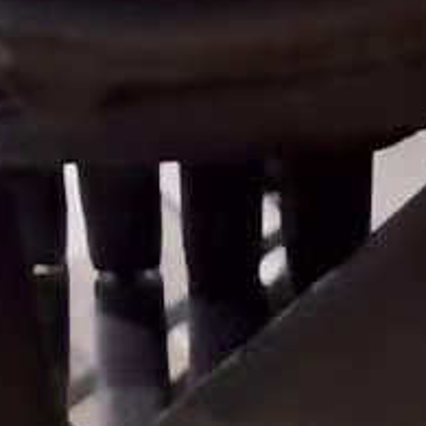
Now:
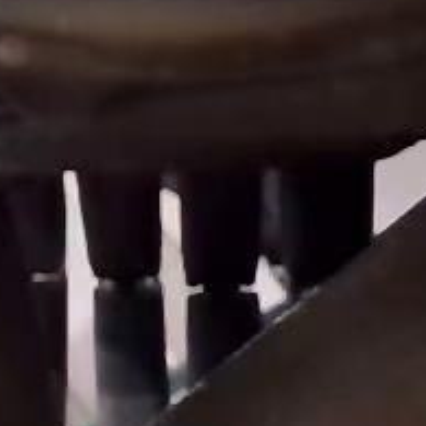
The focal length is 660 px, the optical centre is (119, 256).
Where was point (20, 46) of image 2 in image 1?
on the gripper
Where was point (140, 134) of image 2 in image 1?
on the gripper
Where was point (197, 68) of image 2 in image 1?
on the gripper
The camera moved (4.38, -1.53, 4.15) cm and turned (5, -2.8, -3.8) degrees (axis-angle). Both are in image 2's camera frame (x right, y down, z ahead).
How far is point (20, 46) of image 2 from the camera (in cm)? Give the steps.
In image 1: it moves with the camera, so can't triangulate
Depth by eye ≈ 5.1 cm
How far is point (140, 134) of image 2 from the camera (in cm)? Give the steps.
In image 1: it moves with the camera, so can't triangulate
Depth by eye ≈ 6.1 cm
